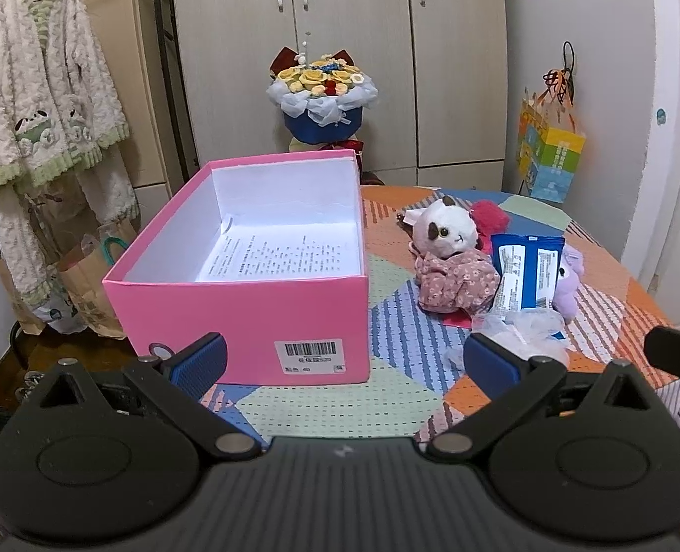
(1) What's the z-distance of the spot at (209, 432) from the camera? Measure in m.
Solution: 0.065
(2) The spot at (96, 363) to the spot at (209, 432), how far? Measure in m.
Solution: 1.447
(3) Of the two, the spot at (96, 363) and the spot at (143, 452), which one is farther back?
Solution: spot at (96, 363)
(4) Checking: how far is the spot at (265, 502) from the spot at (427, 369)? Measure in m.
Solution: 0.278
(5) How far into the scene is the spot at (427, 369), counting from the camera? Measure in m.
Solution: 0.304
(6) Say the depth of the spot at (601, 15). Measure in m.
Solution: 0.526
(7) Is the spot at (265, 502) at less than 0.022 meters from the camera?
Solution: no
